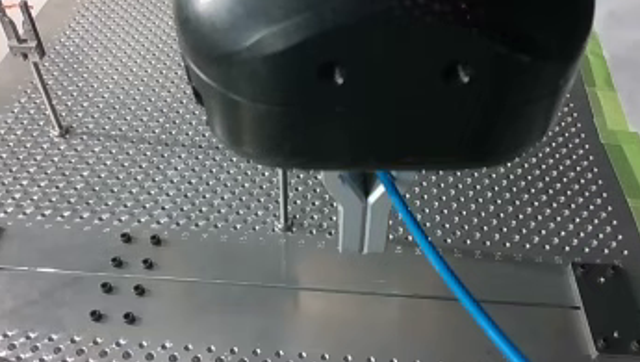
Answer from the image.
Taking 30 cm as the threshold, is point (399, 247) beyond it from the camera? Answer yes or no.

yes

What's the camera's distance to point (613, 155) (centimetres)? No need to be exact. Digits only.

68

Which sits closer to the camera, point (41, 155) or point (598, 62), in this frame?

point (41, 155)

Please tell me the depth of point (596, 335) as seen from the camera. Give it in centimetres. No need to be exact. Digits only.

50

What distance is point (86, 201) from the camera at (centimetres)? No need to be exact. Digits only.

61

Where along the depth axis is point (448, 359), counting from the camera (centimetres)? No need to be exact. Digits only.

49

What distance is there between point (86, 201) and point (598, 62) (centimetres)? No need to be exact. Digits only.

71

